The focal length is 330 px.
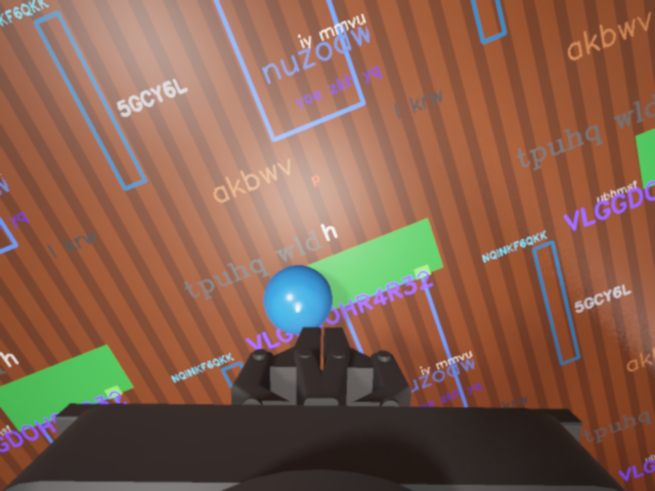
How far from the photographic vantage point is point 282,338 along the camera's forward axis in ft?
0.768

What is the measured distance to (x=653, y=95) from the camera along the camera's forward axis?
0.211 metres

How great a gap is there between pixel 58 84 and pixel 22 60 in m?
0.022

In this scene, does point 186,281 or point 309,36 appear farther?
point 186,281

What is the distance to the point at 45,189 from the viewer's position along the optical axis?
20.2cm

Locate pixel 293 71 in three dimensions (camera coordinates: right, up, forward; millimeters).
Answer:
(-20, 104, 195)

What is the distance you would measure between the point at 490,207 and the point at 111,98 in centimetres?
24.7

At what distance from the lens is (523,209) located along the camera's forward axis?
0.223 metres

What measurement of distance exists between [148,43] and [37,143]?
9.0cm

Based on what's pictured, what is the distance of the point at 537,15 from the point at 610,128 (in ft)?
0.284

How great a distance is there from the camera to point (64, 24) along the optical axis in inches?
7.21

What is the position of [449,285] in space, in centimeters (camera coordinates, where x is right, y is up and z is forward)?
(8.7, -2.9, 23.2)

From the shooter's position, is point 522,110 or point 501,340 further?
point 501,340

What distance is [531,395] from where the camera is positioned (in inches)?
10.13

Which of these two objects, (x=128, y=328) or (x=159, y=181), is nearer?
(x=159, y=181)

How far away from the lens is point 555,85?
0.206 m

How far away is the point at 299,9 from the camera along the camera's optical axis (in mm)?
188
